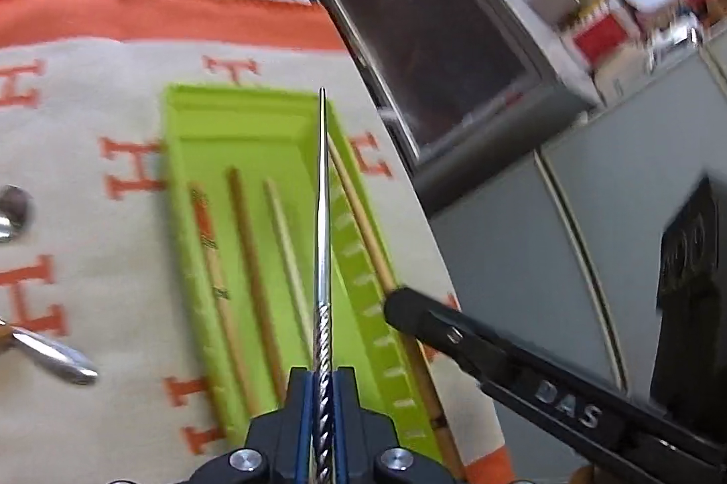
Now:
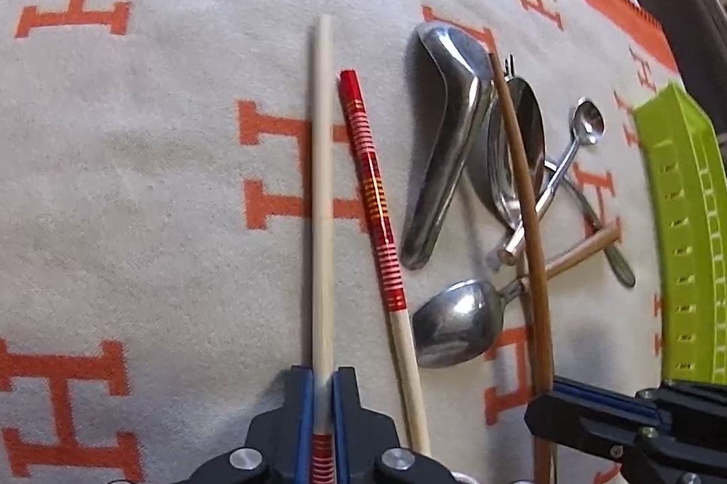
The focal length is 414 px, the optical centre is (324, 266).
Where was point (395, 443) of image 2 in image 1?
on the gripper
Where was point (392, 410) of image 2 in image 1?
out of view
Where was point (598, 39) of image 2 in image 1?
[111, 82]
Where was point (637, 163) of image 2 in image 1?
[134, 214]
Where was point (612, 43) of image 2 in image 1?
[152, 70]
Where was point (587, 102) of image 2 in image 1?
[8, 189]
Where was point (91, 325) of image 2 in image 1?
out of view
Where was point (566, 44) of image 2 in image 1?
[25, 124]
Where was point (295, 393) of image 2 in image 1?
on the gripper
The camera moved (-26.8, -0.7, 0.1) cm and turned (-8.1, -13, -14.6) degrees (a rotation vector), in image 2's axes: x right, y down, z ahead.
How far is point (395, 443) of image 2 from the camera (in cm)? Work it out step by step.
Match in image 1: it moves with the camera, so can't triangulate
Depth by eye ≈ 8.9 cm
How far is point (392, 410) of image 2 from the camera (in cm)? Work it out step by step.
Match in image 1: out of view, so can't triangulate
Depth by eye ≈ 13.6 cm
